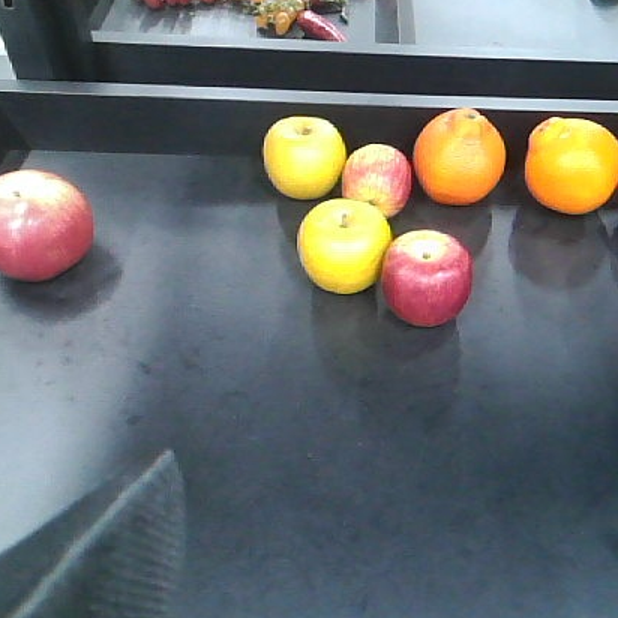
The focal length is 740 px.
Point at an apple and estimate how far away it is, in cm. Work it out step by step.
Location: (29, 218)
Opposite edges: (30, 170), (30, 281)
Size in the image = 281 - 170 = 111 px
Physical size ≈ 9.1 cm
Distance from the camera = focal length * physical size / size in the image = 740 * 9.1 / 111 = 60.7 cm
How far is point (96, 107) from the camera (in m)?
0.740
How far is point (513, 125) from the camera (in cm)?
77.1
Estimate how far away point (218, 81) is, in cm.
83.6
